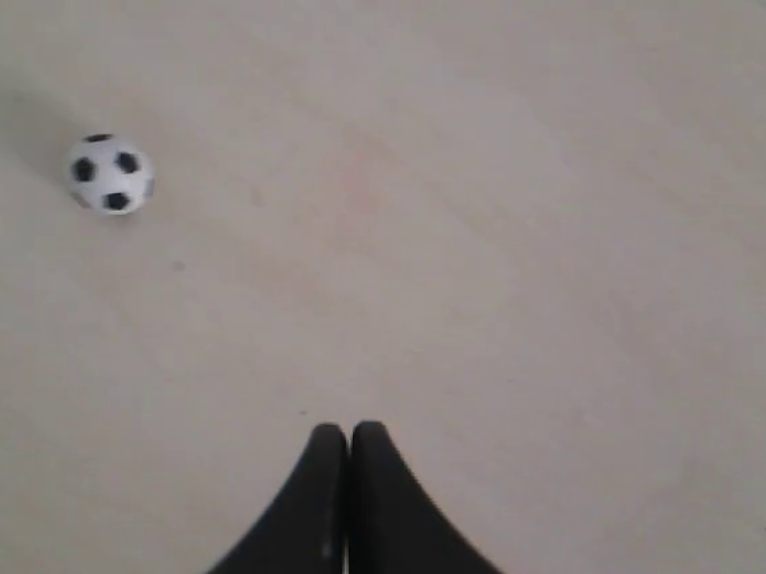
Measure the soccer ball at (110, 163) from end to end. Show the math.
Real size ≈ 3.4 cm
Edges: (110, 134), (110, 215)
Size in the image = 215 − 134 = 81 px
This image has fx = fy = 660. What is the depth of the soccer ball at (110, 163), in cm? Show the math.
Distance from the camera = focal length × real size ÷ size in the image = 660 × 3.4 ÷ 81 = 27.7 cm
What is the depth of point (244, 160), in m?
0.329
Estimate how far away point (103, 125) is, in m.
0.321
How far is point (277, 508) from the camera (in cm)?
8.6
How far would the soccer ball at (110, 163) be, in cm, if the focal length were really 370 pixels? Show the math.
Distance from the camera = focal length × real size ÷ size in the image = 370 × 3.4 ÷ 81 = 15.5 cm
